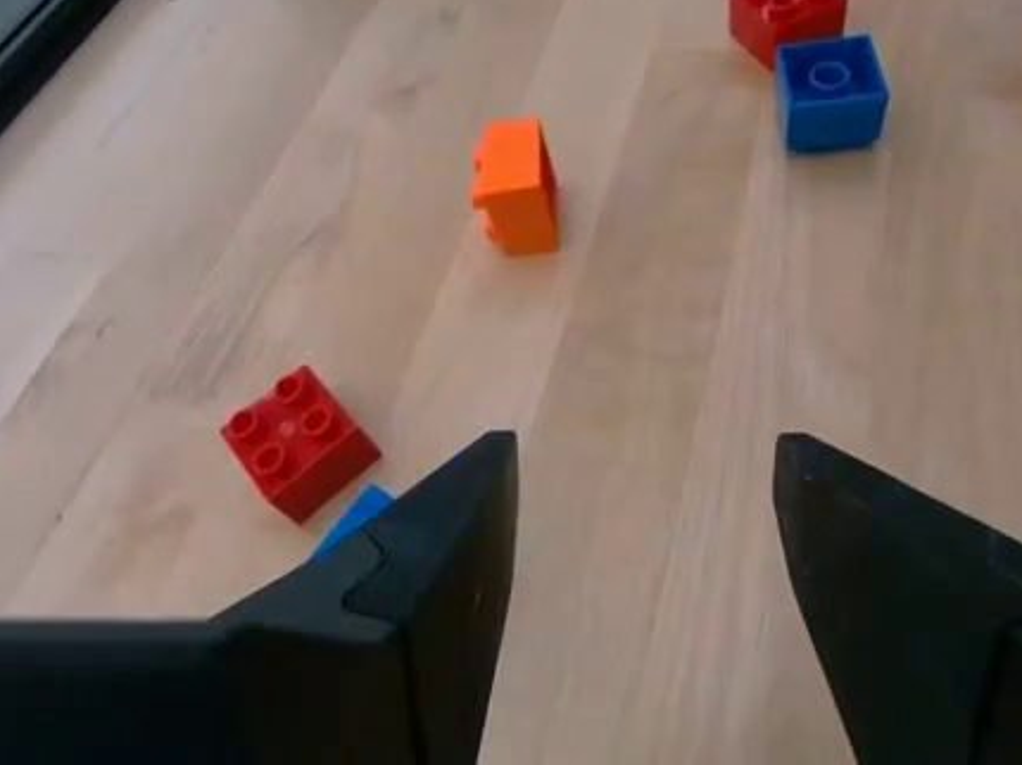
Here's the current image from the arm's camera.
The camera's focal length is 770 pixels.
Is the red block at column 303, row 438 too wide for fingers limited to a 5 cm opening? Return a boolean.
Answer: false
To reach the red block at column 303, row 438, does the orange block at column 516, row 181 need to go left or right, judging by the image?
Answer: left
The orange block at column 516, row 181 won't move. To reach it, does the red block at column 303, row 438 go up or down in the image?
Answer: up
